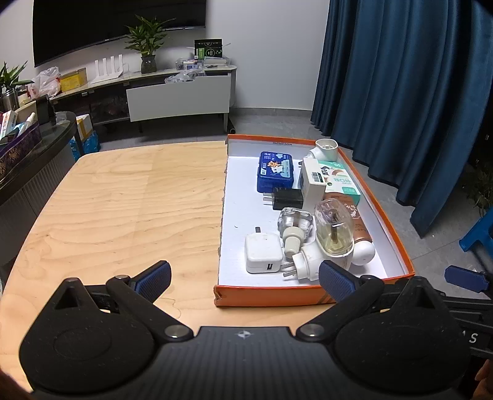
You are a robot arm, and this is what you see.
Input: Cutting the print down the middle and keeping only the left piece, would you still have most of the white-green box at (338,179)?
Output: No
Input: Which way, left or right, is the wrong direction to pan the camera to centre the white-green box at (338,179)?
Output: Left
